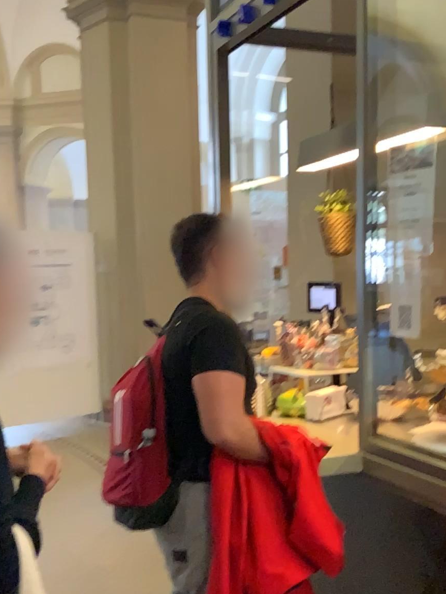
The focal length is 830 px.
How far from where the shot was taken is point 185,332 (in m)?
2.08

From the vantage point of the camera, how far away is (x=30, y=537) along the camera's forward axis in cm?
137

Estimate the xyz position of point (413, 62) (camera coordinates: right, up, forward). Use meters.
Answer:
(0.90, 1.11, 3.92)

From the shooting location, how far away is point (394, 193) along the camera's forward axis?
7.38ft

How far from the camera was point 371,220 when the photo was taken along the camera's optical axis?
2.32 m

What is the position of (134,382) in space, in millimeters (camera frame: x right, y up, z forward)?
(-228, -224, 2154)

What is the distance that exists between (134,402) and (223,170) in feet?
4.85

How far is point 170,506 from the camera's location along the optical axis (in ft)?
7.00

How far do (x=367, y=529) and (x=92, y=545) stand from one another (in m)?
2.39

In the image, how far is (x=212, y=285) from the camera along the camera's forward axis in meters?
2.31

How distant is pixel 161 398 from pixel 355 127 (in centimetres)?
94

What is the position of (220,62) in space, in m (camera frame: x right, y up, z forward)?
(-0.01, 0.93, 3.35)

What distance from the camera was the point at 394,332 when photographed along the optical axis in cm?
228

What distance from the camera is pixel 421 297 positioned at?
226 cm

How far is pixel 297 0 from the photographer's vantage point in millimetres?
2758

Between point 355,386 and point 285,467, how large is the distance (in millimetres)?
560
